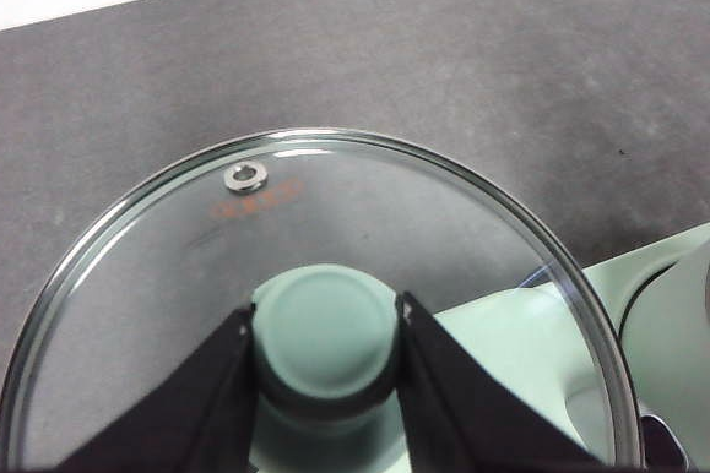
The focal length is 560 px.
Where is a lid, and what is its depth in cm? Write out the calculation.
Pixel: (373, 208)
Endpoints: (38, 300), (594, 296)
Apparent size = √((594 − 38)² + (300 − 296)²) = 556 px
Physical size ≈ 15.1 cm
Depth = focal length × physical size / apparent size = 560 × 15.1 / 556 = 15.2 cm
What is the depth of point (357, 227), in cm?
16.7
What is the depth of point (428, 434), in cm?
9.3
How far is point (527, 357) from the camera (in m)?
0.248
